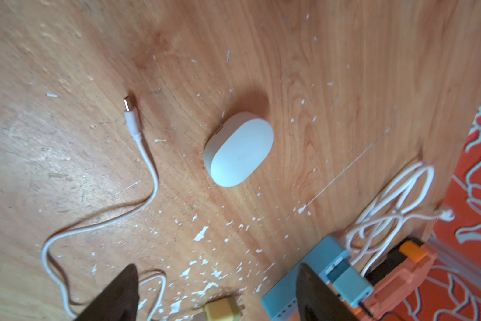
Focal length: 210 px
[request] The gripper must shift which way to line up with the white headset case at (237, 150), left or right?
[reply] right
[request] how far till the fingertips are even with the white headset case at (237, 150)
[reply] 7.7 cm
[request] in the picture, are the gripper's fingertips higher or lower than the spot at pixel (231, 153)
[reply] lower
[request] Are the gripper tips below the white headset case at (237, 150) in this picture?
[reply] yes
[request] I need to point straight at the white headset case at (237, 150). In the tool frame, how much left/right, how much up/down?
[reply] right by 1.7 cm, up by 2.3 cm
